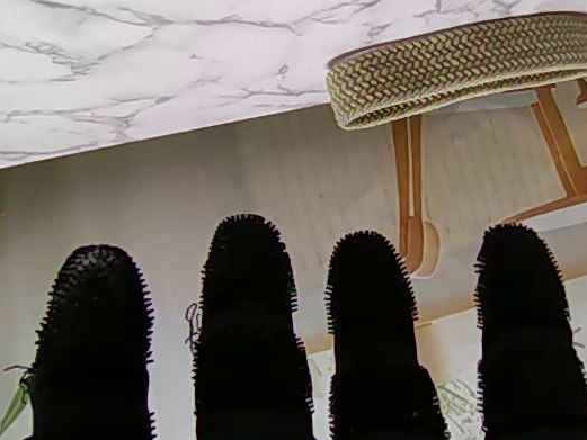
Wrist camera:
The 3D distance between the surface at 559,238 and the surface at 540,47 comes to 248 millimetres.
The distance from the camera to the surface at 460,424 is 484 millimetres.
From the surface at 460,424 to the surface at 513,51 it is 304 millimetres.
The straight-line distance between the surface at 11,93 and the surface at 561,257 is 431 millimetres.
The camera is separated from the surface at 559,238 by 520 millimetres.
From the viewpoint of this photo, the surface at 561,257 is 516 millimetres away.
